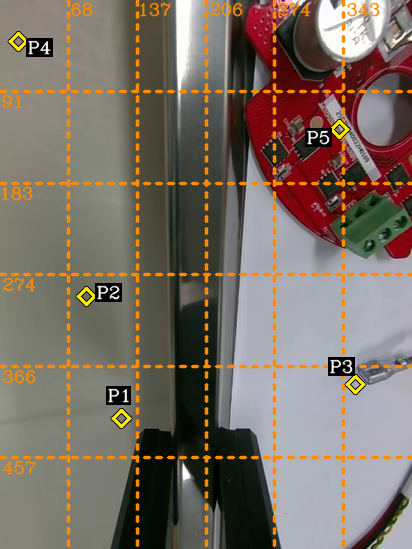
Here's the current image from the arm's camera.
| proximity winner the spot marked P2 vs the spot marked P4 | spot marked P4 |
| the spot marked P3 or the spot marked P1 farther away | spot marked P3 |
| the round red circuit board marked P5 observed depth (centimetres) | 10.4 |
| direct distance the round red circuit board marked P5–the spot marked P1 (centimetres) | 12.1 |
